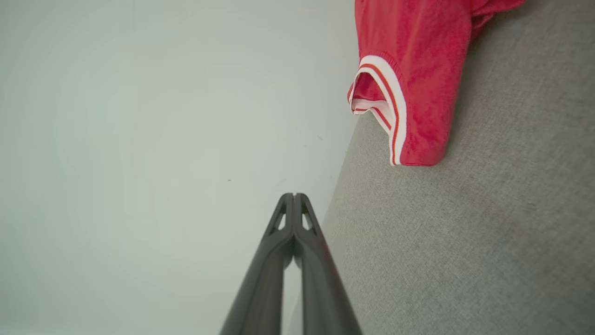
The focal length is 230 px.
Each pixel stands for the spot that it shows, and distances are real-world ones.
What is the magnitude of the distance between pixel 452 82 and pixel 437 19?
3.9cm

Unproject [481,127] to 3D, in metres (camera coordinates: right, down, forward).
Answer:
(0.127, -0.028, 0.152)

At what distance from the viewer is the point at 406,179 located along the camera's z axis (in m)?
0.219

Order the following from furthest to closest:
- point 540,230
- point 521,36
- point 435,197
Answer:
point 435,197 → point 521,36 → point 540,230

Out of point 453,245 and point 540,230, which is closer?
point 540,230

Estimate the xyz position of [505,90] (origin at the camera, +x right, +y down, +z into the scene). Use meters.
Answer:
(0.133, -0.050, 0.140)

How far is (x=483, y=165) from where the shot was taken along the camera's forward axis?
0.146 m

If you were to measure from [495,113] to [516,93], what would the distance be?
0.015m

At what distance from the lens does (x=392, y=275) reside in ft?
0.704

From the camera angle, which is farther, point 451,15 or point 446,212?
point 446,212

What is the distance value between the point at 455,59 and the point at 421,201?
11.3cm

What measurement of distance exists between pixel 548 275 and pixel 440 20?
14.6cm

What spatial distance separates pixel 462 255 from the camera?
5.79 inches

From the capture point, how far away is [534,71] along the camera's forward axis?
0.405 ft

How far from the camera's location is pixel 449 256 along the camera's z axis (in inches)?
6.19

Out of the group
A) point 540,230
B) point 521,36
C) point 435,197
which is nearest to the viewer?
point 540,230

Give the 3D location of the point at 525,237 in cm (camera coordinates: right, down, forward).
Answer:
(12.1, 3.7, 11.4)

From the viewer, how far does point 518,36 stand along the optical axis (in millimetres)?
136

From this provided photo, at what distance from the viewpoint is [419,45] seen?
14.3cm

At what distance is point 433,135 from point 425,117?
1.3 centimetres

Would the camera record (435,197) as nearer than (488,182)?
No

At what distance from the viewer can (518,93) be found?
13.1 cm

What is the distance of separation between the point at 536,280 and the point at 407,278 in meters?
0.099
